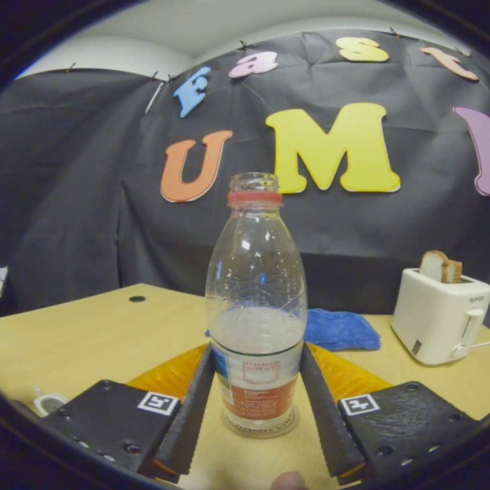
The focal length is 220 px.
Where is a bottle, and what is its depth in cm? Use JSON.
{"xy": [254, 284], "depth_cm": 10.0}
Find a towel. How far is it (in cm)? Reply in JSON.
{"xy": [339, 331], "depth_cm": 38.4}
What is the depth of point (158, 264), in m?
0.708
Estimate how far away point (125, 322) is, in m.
0.409
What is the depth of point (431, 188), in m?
0.344
